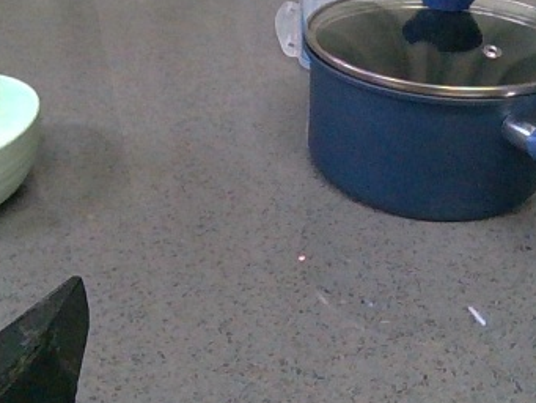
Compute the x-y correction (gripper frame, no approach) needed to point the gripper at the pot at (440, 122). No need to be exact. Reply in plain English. To center the pot at (440, 122) on the tool axis, the gripper moves 76mm right and 82mm down.
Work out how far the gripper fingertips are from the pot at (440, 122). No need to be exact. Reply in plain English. The pot at (440, 122) sits 247mm from the gripper's fingertips.
